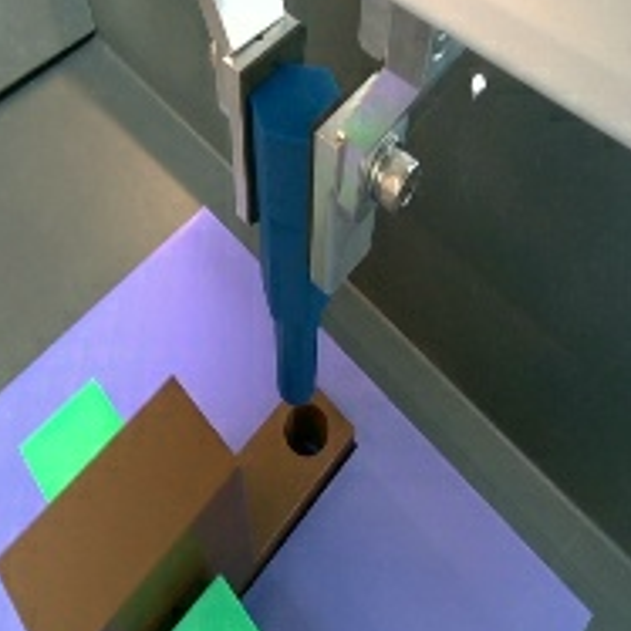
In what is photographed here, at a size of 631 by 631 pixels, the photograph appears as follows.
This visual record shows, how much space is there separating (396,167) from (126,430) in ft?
0.30

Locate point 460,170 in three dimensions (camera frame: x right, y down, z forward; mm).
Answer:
(72, -54, 270)

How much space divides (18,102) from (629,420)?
442mm

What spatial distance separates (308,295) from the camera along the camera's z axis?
0.512 ft

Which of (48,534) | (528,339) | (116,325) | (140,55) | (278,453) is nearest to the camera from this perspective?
(48,534)

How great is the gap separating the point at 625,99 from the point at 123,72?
429mm

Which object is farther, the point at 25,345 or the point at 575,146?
the point at 25,345

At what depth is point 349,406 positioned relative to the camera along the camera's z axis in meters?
0.24

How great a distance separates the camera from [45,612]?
4.79 inches

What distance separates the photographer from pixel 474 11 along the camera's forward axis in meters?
0.07

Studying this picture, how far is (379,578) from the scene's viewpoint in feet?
0.68

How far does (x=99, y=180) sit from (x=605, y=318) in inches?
12.62

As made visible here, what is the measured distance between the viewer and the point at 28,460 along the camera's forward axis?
16.5 cm

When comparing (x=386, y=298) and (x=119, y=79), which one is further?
(x=119, y=79)

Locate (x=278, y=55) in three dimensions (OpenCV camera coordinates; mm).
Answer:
(-9, -48, 131)

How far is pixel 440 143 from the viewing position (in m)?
0.27

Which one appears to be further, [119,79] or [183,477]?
[119,79]

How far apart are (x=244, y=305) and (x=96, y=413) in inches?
4.01

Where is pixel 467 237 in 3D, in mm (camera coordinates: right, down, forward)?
(78, -30, 279)

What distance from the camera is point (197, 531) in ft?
0.46

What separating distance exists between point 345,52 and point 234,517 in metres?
0.20

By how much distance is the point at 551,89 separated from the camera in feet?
0.23

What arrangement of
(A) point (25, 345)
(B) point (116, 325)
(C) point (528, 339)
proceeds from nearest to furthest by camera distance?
1. (B) point (116, 325)
2. (C) point (528, 339)
3. (A) point (25, 345)
